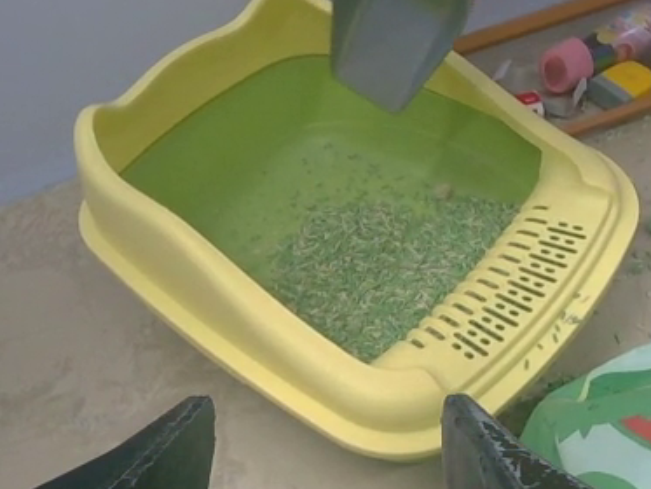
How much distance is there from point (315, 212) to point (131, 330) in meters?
0.18

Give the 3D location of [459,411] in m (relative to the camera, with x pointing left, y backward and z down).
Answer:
(-0.026, -0.128, 0.032)

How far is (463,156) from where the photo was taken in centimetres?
56.9

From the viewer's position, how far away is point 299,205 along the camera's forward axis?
0.61 metres

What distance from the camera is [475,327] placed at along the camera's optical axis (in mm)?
386

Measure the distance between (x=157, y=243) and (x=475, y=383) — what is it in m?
0.21

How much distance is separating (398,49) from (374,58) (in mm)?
22

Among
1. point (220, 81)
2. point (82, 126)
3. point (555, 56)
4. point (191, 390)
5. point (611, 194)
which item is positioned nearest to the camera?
point (611, 194)

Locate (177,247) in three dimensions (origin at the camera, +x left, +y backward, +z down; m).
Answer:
(0.086, -0.402, 0.002)

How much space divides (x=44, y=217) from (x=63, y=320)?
13.9cm

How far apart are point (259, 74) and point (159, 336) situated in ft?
0.79

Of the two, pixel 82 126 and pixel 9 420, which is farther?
pixel 9 420

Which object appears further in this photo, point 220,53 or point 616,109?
point 616,109

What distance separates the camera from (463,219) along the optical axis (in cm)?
55.4

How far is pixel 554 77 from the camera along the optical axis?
0.63m

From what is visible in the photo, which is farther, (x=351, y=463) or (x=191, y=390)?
(x=191, y=390)

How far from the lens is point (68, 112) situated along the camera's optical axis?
0.68 meters

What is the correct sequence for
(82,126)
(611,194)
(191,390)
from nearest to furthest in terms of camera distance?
1. (611,194)
2. (82,126)
3. (191,390)

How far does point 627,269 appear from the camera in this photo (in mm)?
503

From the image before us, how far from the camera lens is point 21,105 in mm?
658

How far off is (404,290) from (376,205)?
103mm

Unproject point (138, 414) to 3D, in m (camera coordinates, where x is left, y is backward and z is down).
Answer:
(0.136, -0.495, 0.124)

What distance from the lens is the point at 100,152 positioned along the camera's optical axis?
45.2 centimetres
